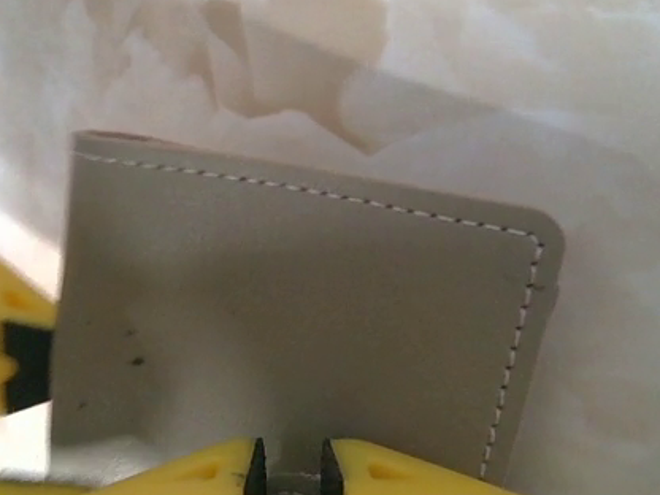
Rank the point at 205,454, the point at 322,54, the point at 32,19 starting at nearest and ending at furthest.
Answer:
the point at 205,454, the point at 322,54, the point at 32,19

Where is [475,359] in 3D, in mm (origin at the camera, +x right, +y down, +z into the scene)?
(20, 15, 88)

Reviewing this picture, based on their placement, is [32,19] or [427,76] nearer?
[427,76]

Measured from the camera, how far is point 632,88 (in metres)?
0.085

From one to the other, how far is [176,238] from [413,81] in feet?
0.147

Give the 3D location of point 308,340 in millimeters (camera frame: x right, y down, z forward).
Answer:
(-3, 14, 92)

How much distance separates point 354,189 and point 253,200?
1.5 centimetres

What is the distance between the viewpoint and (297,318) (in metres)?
0.092

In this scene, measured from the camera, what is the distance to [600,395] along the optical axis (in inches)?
3.62

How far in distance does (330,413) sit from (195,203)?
37 millimetres

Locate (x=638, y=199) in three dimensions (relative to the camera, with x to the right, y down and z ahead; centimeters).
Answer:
(4.2, -0.7, 8.6)

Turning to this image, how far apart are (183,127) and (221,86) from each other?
13mm

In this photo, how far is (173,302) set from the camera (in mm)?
95

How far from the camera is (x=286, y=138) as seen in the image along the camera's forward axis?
0.114m

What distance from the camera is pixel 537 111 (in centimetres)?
9.1

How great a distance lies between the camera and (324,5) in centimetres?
10.7

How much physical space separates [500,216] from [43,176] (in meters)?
0.117

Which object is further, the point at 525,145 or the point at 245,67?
the point at 245,67

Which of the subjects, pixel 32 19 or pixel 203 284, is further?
pixel 32 19

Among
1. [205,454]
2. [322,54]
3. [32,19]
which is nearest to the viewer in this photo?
[205,454]

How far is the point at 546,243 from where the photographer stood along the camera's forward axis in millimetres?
83

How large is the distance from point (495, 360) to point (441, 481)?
19 millimetres

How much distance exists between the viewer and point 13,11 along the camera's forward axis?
15.0cm
